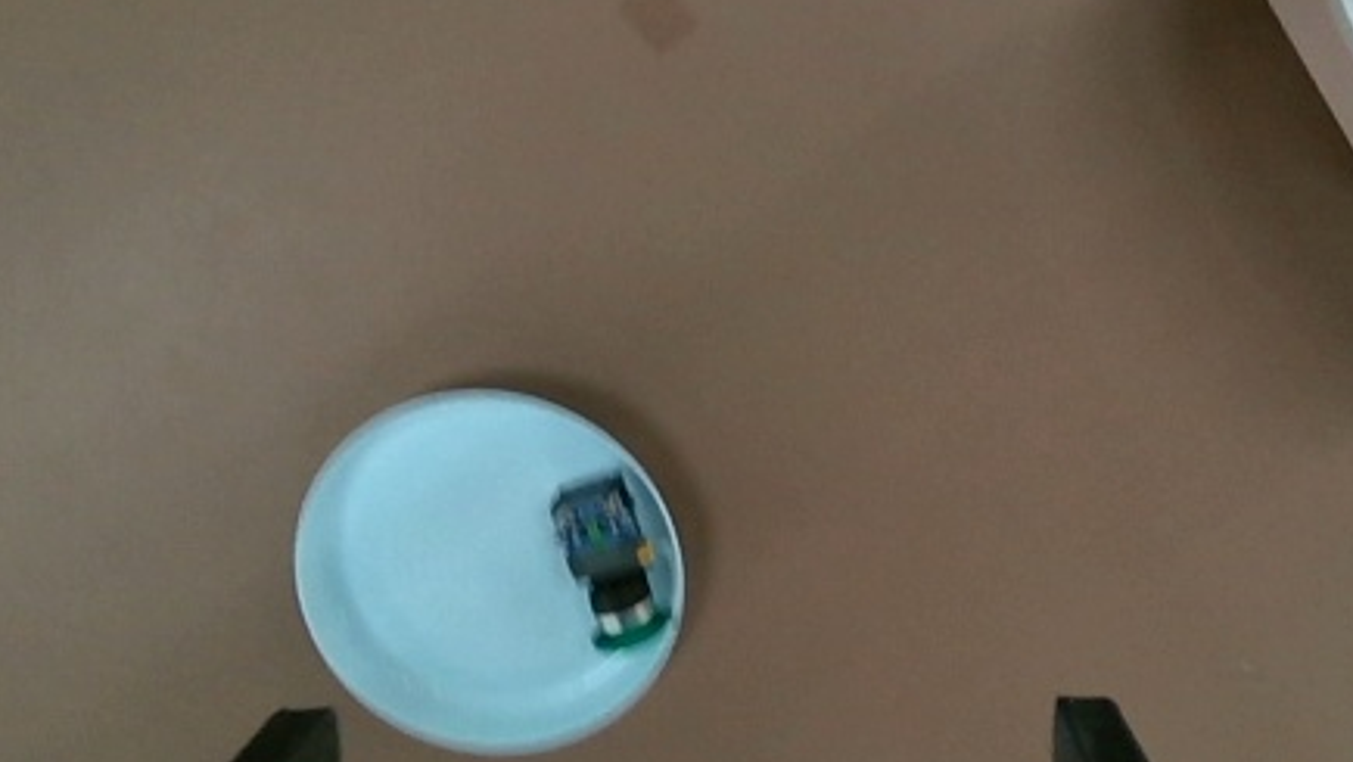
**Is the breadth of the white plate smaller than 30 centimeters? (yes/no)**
yes

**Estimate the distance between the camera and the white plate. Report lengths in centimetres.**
59.6

